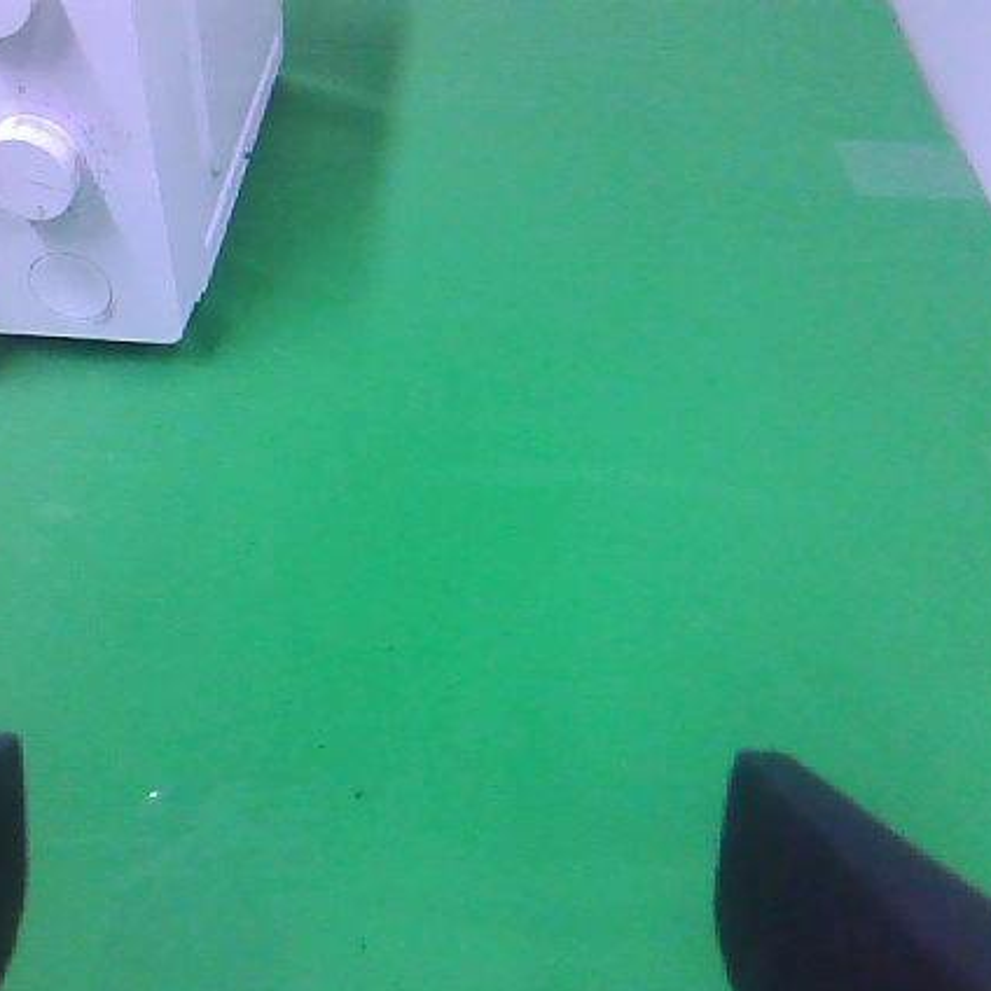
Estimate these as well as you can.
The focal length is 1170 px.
How far do I shift left or right to line up with the round button @ <29, 157>? No need to be exact. Use a full sentence.
The side-to-side move that centers the gripper on the round button @ <29, 157> is 13 cm to the left.
How far does the TCP still need to travel forward to reach the level of the round button @ <29, 157>? No need to be exact. Use a full sentence.
In the gripper's forward direction, the gap from the tips to the round button @ <29, 157> measures 36 cm.
As viewed from the wrist camera, by how much is the round button @ <29, 157> above or below the gripper's line? No need to be exact. Use a full sentence.
Viewed through the wrist-mounted camera, the round button @ <29, 157> is displaced vertically from the gripper's boresight by 4 cm up.
